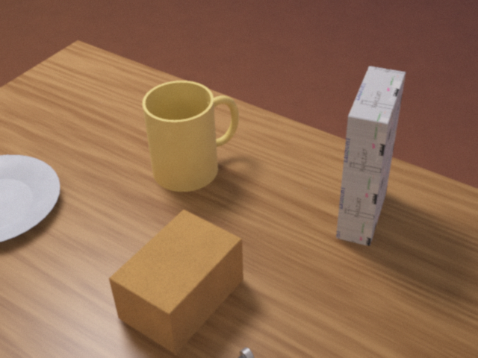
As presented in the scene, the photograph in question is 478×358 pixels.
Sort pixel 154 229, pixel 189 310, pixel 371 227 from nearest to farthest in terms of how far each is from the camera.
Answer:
pixel 189 310, pixel 371 227, pixel 154 229

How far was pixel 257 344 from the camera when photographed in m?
0.65

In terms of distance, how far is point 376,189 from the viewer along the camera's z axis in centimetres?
68.6

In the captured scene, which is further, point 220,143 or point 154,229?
point 220,143

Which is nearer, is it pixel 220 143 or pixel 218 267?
pixel 218 267

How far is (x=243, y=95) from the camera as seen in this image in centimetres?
223.2

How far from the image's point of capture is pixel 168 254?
2.152ft

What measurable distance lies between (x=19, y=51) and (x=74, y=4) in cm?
38.9

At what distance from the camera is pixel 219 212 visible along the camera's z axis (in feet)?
2.59

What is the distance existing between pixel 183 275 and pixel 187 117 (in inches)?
10.48

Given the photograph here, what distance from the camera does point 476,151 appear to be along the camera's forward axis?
77.93 inches

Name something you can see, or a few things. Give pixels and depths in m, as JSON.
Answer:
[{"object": "mug", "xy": [184, 139], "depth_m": 0.765}]

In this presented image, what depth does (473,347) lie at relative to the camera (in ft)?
2.11

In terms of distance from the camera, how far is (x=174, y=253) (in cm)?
65.7

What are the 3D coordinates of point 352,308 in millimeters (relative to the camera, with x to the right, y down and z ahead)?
(116, 132, 680)

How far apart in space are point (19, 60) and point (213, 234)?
198.2cm

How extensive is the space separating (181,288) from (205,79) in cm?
174.4

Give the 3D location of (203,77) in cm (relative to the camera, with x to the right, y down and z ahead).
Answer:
(-12.3, -35.3, 232.0)
